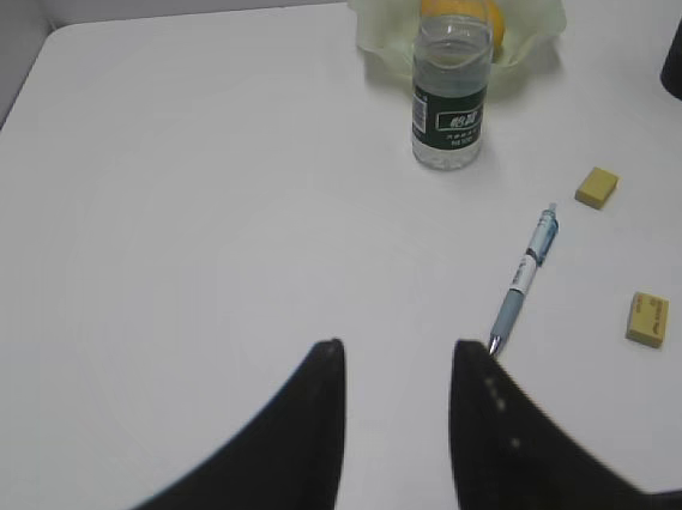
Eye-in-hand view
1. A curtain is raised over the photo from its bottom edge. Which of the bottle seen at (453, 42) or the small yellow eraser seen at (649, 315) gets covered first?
the small yellow eraser
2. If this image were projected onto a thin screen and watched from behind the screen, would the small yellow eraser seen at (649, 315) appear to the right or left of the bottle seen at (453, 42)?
left
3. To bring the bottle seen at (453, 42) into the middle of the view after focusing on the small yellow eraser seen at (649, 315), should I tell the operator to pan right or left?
left
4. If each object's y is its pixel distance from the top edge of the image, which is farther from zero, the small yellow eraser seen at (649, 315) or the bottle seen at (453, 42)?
the small yellow eraser
